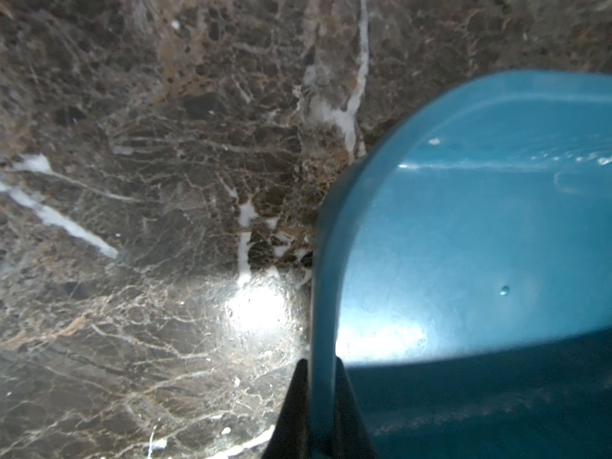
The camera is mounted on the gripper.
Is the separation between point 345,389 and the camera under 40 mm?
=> No
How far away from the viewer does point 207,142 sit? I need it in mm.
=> 107 mm
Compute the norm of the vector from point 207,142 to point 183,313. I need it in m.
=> 0.075 m
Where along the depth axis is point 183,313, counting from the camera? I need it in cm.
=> 12.6 cm
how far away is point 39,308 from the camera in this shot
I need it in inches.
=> 4.5 in
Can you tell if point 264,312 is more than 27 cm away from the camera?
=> No
